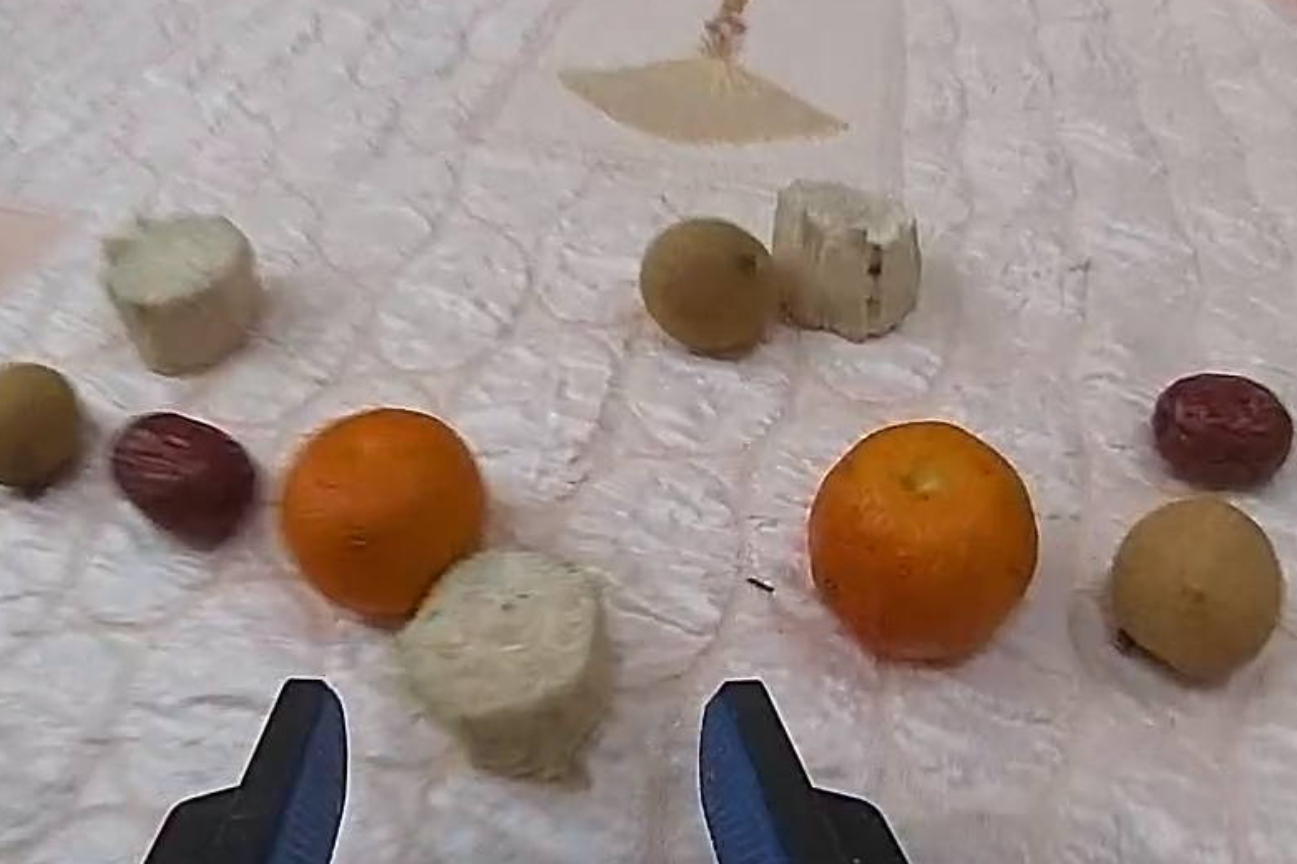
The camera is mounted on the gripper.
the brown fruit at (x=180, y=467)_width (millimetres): 19
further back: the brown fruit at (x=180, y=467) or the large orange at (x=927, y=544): brown fruit
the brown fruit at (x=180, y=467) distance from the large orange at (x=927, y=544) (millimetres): 119
